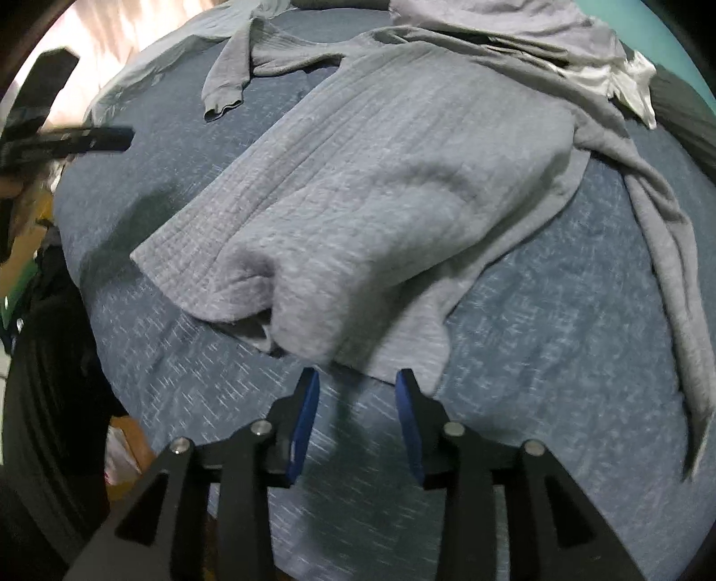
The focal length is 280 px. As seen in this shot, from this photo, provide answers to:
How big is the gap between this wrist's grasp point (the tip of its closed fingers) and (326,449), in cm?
5.8

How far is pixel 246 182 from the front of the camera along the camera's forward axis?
21.1 centimetres

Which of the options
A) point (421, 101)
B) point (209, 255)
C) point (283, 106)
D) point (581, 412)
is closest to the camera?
point (581, 412)

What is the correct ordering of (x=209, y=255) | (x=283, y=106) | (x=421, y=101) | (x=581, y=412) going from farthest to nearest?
(x=283, y=106), (x=421, y=101), (x=209, y=255), (x=581, y=412)

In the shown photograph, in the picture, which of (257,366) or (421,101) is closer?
(257,366)

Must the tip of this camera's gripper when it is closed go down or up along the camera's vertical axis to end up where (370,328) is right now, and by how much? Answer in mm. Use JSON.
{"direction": "up", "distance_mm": 22}

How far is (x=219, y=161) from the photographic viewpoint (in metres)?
0.26

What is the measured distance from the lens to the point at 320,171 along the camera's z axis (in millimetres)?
217

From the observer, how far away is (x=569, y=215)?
0.19 metres

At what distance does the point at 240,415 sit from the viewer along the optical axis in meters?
0.16

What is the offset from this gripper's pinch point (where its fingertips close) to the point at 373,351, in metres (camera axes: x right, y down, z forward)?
(0.009, -0.008, 0.034)

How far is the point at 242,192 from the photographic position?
209mm

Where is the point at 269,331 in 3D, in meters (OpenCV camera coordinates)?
(-0.058, 0.018, 0.172)

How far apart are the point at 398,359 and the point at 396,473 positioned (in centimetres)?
7.0

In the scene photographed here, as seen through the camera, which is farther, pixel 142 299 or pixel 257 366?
pixel 142 299

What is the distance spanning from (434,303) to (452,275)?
2.5 cm

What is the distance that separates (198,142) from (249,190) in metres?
0.19

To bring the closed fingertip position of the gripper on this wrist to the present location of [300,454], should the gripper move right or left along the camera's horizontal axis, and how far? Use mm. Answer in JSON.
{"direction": "left", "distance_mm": 19}

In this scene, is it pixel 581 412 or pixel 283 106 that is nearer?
pixel 581 412

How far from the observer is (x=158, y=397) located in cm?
16.5

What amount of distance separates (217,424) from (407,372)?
136 mm

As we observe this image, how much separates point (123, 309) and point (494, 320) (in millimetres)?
319

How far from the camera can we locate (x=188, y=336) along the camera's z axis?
0.18 m

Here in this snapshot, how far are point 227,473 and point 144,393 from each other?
0.593 feet

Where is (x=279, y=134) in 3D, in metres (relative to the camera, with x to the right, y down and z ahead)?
(-0.081, -0.176, 0.235)

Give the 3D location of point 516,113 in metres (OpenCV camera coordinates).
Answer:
(0.188, -0.226, 0.225)

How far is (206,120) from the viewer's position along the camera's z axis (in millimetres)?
299
